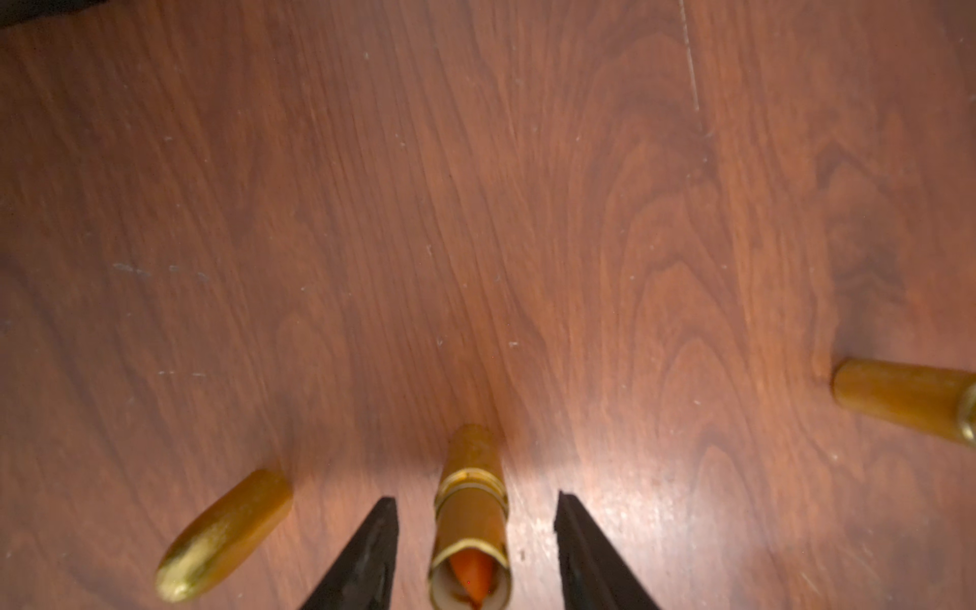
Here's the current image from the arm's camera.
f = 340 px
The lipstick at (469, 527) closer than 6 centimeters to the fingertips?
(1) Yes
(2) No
1
